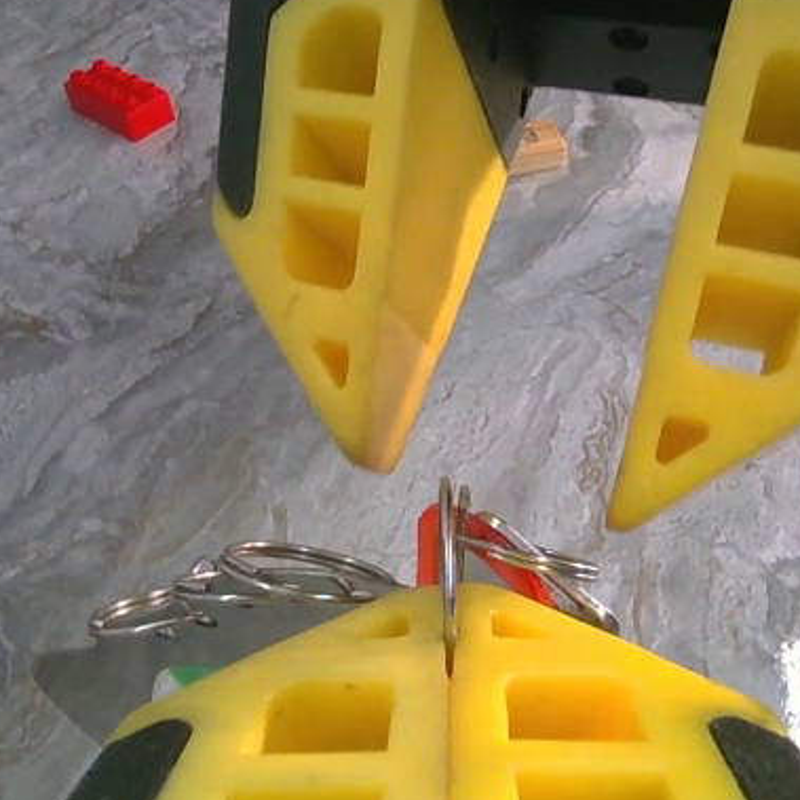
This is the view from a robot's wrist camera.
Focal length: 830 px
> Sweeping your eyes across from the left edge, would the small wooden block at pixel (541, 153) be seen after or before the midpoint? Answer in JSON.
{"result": "after"}
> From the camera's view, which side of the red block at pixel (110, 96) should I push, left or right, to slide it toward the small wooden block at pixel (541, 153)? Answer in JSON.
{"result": "left"}
